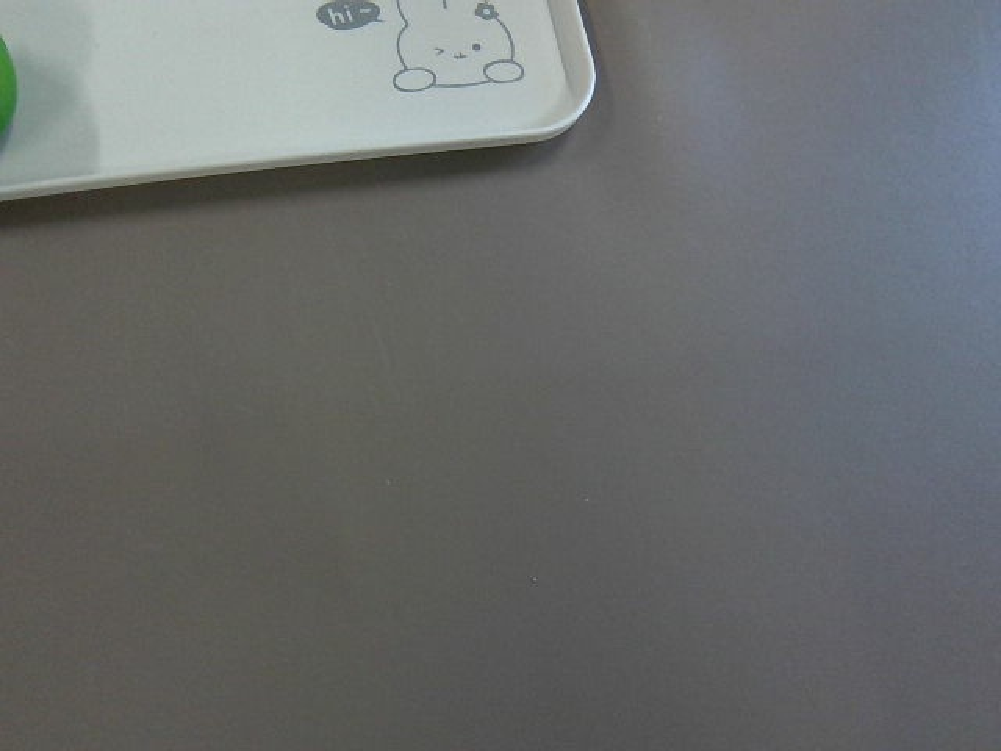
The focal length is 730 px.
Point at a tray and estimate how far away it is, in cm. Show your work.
Location: (235, 110)
Edges: (16, 100), (590, 100)
Span in pixels = 590 − 16 = 574 px
True span ≈ 24.2 cm
Distance from the camera = focal length × true span / span in pixels = 730 × 24.2 / 574 = 30.8 cm
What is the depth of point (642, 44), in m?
0.347
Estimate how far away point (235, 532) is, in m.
0.268
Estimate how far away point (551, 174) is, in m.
0.323
